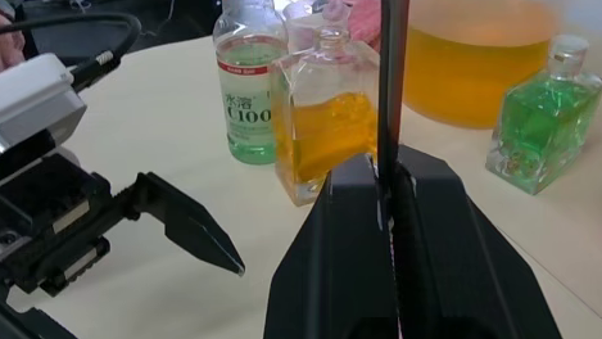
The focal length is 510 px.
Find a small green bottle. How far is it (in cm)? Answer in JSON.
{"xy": [547, 112], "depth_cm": 41.5}
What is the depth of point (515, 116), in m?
0.434
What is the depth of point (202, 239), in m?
0.259
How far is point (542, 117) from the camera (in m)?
0.419
